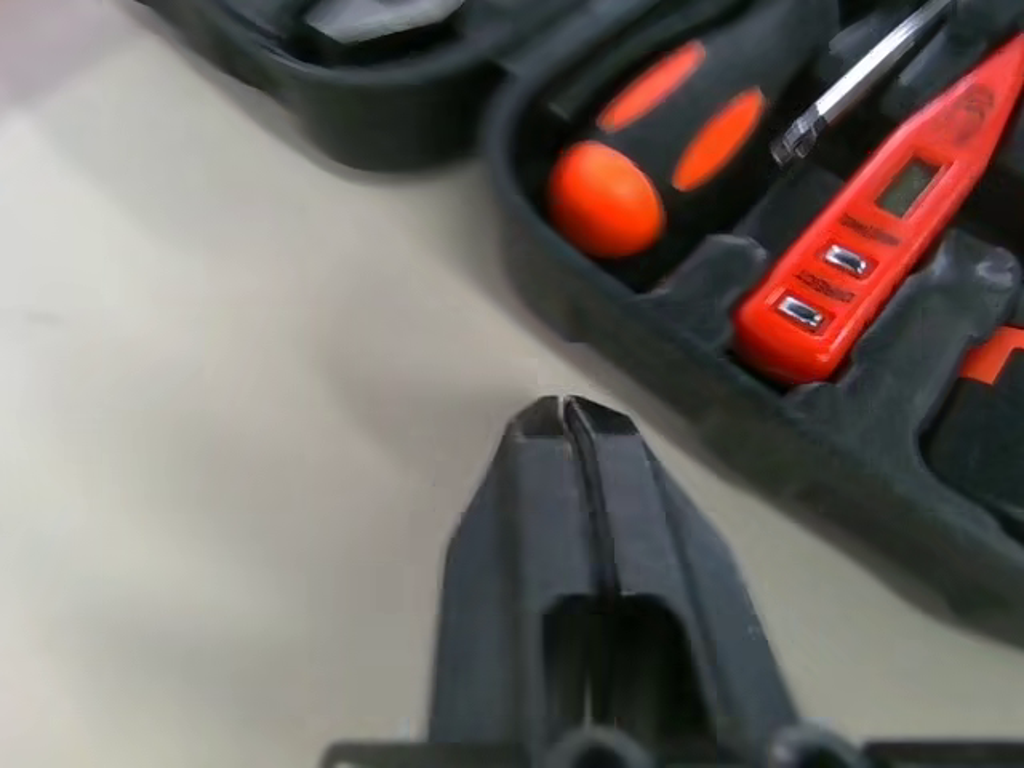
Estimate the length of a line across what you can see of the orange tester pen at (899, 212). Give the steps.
Actual span ≈ 1.8 cm
Endpoints: (854, 174), (934, 241)
Span in pixels = √((934 − 854)² + (241 − 174)²) = 104 px
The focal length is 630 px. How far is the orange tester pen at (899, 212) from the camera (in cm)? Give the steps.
Distance from the camera = focal length × actual span ÷ span in pixels = 630 × 1.8 ÷ 104 = 10.9 cm
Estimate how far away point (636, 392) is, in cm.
11.8
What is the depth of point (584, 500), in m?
0.066
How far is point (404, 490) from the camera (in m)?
0.106
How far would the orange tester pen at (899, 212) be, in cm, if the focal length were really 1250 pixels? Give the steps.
Distance from the camera = focal length × actual span ÷ span in pixels = 1250 × 1.8 ÷ 104 = 21.6 cm
